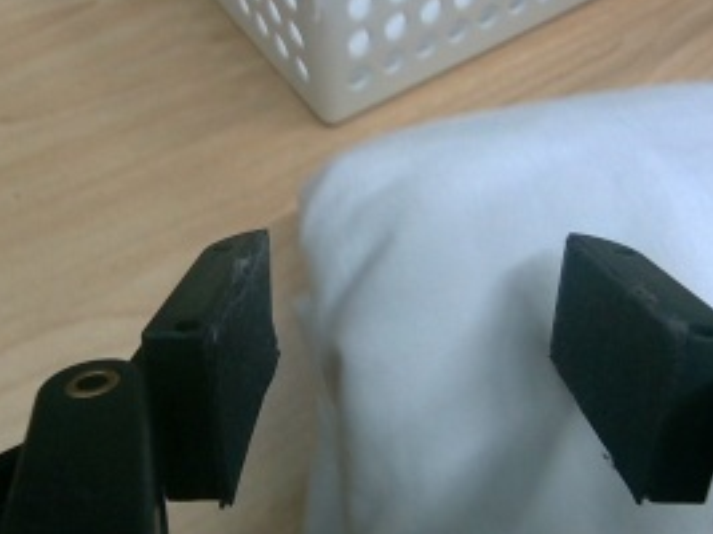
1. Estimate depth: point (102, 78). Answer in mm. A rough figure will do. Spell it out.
Two hundred thirty-nine millimetres.
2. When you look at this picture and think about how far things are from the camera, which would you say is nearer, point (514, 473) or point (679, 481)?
Point (679, 481).
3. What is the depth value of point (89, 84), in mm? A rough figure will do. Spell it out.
Two hundred thirty-seven millimetres.
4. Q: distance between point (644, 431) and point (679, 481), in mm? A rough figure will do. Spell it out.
Eight millimetres.
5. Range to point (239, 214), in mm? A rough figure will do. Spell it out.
Two hundred five millimetres.
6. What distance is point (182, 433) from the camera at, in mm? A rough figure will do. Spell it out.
Seventy-five millimetres.
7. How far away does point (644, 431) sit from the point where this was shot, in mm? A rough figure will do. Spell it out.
Seventy-seven millimetres.
